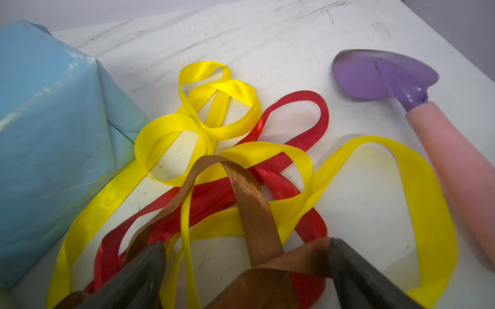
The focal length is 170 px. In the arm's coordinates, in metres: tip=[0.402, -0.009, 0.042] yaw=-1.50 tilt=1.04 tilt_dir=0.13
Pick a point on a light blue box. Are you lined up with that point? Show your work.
Light blue box: pixel (54, 120)
Going straight down, the gripper lands at: (248, 253)
Offset right in the image ≈ -0.109 m
Offset up in the image ≈ 0.058 m
Image right, in the arm's axes = (cos(yaw), sin(yaw)) = (cos(-1.50), sin(-1.50)) = (0.071, -0.997)
Image up, in the arm's axes = (-sin(yaw), cos(yaw)) = (0.997, 0.071)
Move = offset right × image right + offset up × image up = -0.109 × (0.071, -0.997) + 0.058 × (0.997, 0.071) = (0.050, 0.113) m
Target = tip + move = (0.402, -0.009) + (0.050, 0.113) = (0.452, 0.104) m
Length of the move = √(0.050² + 0.113²) = 0.124 m
Lined up (within 0.02 m)? 0.124 ≥ 0.02, so no
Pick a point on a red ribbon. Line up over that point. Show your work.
Red ribbon: pixel (299, 94)
Going straight down, the gripper lands at: (248, 253)
Offset right in the image ≈ 0.047 m
Offset up in the image ≈ 0.113 m
Image right, in the arm's axes = (cos(yaw), sin(yaw)) = (cos(-1.50), sin(-1.50)) = (0.071, -0.997)
Image up, in the arm's axes = (-sin(yaw), cos(yaw)) = (0.997, 0.071)
Move = offset right × image right + offset up × image up = 0.047 × (0.071, -0.997) + 0.113 × (0.997, 0.071) = (0.116, -0.039) m
Target = tip + move = (0.402, -0.009) + (0.116, -0.039) = (0.518, -0.048) m
Length of the move = √(0.116² + (-0.039)²) = 0.122 m
Lined up before the move (within 0.02 m)? 0.122 ≥ 0.02, so no
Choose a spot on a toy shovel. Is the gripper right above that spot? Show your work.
Toy shovel: pixel (382, 75)
Going straight down, the gripper lands at: (248, 253)
Offset right in the image ≈ 0.117 m
Offset up in the image ≈ 0.123 m
Image right, in the arm's axes = (cos(yaw), sin(yaw)) = (cos(-1.50), sin(-1.50)) = (0.071, -0.997)
Image up, in the arm's axes = (-sin(yaw), cos(yaw)) = (0.997, 0.071)
Move = offset right × image right + offset up × image up = 0.117 × (0.071, -0.997) + 0.123 × (0.997, 0.071) = (0.131, -0.108) m
Target = tip + move = (0.402, -0.009) + (0.131, -0.108) = (0.533, -0.117) m
Length of the move = √(0.131² + (-0.108)²) = 0.170 m
Lined up (within 0.02 m)? 0.170 ≥ 0.02, so no
